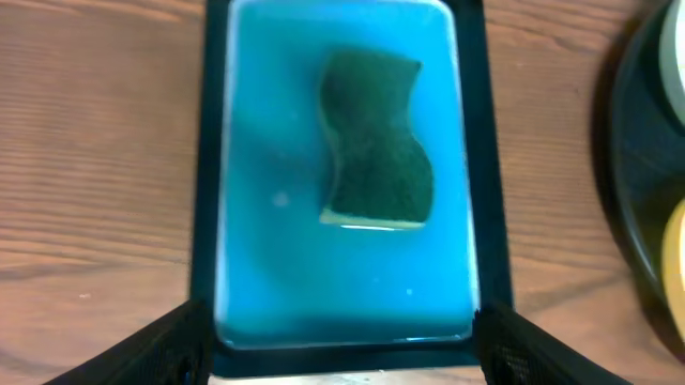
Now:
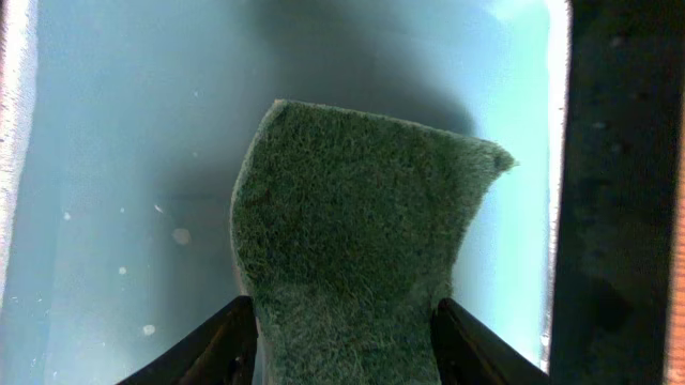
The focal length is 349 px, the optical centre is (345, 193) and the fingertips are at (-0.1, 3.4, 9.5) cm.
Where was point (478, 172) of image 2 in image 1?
[409, 72]
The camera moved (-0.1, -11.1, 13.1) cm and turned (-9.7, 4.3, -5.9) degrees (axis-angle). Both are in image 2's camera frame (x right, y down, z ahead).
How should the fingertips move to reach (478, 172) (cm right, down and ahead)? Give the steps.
Match in image 1: (409, 72)
Lens distortion: small
Without the rotation = (409, 72) rotated by (9.7, -4.3, 5.9) degrees = (402, 10)
Disparity in y = 10 − 172 = -162 px
Pixels from centre = 10 − 193 = -183 px
Depth = (focal length × move down − pixels from centre × move ahead) ÷ disparity = (349 × (-11.1) − (-183) × 13.1) ÷ (-162) = (-3873.9 − (-2397.3)) ÷ (-162) = -1476.6 ÷ (-162) = 9.1 cm
Right of the camera = (x − centre x) × depth ÷ focal length = (478 − 345) × 9.1 ÷ 349 = 3.5 cm
Down from the camera = (y − centre y) × depth ÷ focal length = (172 − 193) × 9.1 ÷ 349 = -0.5 cm
Offset = (right, down, depth) − fingertips = (3.5, -0.5, 9.1) − (-0.1, 3.4, 9.5) = (3.6, -3.9, -0.4) cm
Would closing now pinch that exact spot? no
